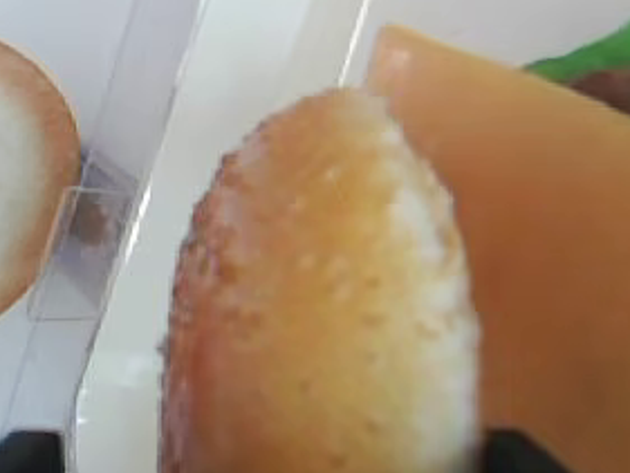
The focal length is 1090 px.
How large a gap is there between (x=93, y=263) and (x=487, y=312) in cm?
18.6

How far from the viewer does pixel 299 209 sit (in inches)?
4.53

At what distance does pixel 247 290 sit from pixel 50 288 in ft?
0.787

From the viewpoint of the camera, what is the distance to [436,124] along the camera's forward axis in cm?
17.3

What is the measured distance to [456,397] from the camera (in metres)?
0.112

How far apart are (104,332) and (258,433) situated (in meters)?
0.184

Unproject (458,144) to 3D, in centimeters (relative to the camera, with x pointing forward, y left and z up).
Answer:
(16.9, -2.2, 1.4)

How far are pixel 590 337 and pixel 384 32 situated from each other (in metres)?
0.065

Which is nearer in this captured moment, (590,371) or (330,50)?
(590,371)

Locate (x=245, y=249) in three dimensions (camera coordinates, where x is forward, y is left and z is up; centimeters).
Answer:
(11.6, 0.7, -0.1)

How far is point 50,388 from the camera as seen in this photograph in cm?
34.3

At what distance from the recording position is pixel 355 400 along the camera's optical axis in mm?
109

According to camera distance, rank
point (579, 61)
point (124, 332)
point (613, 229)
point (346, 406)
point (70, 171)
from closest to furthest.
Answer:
point (346, 406), point (613, 229), point (579, 61), point (124, 332), point (70, 171)

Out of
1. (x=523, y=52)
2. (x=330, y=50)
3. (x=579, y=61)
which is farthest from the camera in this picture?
(x=330, y=50)

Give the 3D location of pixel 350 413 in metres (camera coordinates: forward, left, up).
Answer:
(0.109, -0.004, -0.018)

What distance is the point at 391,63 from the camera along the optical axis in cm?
18.3

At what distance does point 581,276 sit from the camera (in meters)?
0.150

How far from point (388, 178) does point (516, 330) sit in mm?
51

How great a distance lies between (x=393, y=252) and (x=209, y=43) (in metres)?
0.163

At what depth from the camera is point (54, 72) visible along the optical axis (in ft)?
1.159

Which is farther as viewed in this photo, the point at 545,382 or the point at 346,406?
the point at 545,382

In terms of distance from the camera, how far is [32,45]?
0.367m

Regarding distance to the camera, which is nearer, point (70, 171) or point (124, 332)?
point (124, 332)
